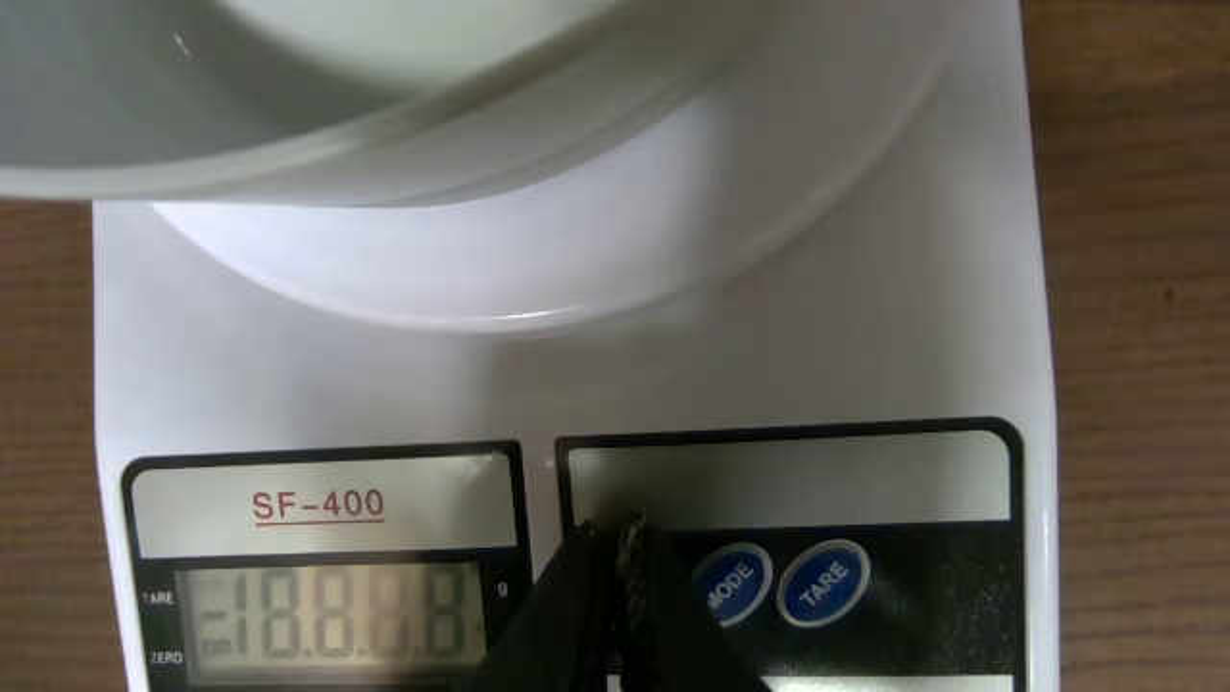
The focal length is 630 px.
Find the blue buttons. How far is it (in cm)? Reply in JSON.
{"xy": [827, 583], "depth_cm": 9.4}
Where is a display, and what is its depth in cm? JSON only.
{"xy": [316, 616], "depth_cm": 10.2}
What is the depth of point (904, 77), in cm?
8.7
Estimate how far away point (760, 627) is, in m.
0.095
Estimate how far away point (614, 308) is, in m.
0.093
